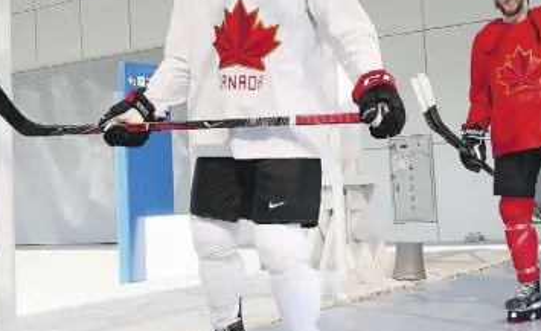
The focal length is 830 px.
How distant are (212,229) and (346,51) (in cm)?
76

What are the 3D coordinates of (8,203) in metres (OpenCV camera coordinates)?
(-1.14, 0.16, 3.74)

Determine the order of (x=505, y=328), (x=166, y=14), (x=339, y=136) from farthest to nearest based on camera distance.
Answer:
(x=166, y=14)
(x=339, y=136)
(x=505, y=328)

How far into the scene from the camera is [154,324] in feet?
17.7

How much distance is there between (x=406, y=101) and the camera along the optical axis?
11103mm

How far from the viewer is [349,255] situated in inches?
247

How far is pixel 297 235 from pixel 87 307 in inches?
168

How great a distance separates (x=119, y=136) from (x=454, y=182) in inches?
343

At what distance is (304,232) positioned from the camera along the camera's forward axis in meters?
2.65

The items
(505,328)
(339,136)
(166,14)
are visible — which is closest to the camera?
(505,328)

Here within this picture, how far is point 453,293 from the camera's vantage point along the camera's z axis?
17.2 ft

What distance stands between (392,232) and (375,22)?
294 centimetres

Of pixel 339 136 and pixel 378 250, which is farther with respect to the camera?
pixel 378 250

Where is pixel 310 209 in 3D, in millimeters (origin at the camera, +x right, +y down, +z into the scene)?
(127, 138, 2645)

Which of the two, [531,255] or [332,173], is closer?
[531,255]

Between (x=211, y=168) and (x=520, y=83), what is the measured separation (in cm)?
173

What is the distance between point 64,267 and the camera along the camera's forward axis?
422 inches

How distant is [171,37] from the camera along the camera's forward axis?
294 centimetres

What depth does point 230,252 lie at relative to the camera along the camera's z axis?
293 cm

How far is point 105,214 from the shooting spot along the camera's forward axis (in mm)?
15311

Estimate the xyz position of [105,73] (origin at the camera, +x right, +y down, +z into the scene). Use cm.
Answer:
(-298, -167, 1524)

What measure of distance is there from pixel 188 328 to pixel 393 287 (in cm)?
138

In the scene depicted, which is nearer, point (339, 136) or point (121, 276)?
point (339, 136)
